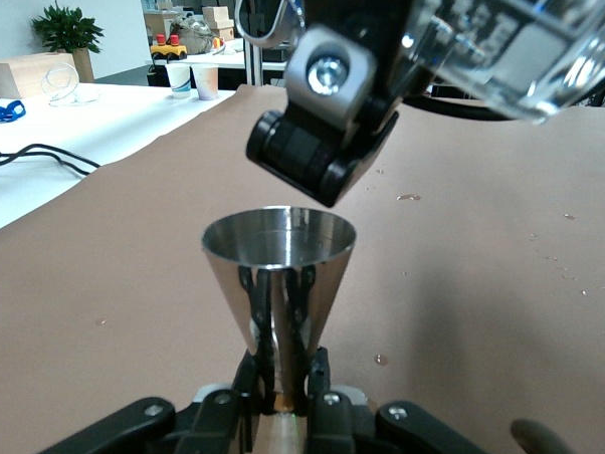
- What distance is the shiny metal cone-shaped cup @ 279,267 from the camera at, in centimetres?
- 10.1 centimetres.
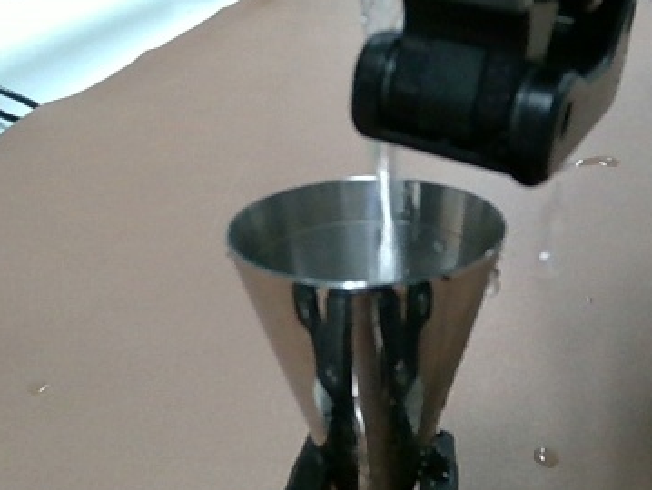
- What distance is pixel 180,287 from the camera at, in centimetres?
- 40.5 centimetres.
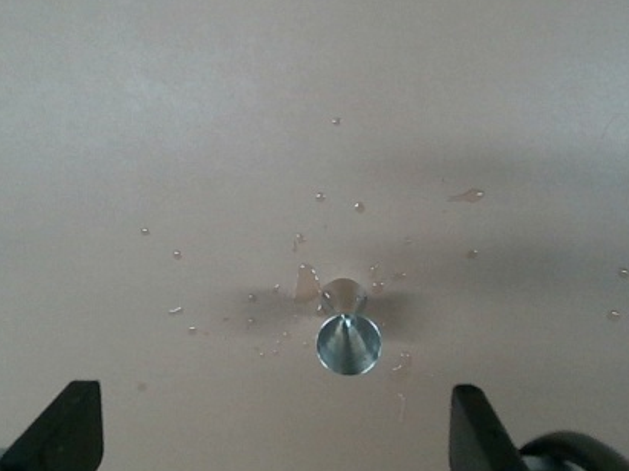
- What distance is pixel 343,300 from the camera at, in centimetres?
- 55.2 centimetres.
